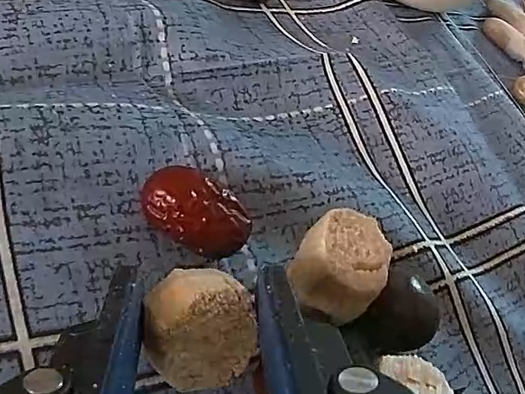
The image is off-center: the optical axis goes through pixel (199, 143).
What is the camera-relative position of the red date, in cm, with the axes x right, y down, z forward?

(-0.1, 1.8, 14.1)

